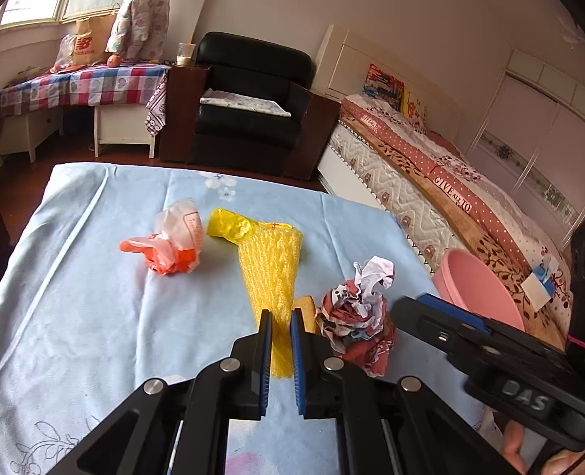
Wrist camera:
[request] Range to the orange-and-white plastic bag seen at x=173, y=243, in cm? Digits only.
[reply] 18.2
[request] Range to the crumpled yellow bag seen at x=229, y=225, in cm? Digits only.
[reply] 23.5
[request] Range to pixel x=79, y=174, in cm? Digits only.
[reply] 22.1
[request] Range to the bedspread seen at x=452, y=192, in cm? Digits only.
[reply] 73.1
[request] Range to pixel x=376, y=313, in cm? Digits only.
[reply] 17.4
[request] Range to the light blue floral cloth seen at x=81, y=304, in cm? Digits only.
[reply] 14.2
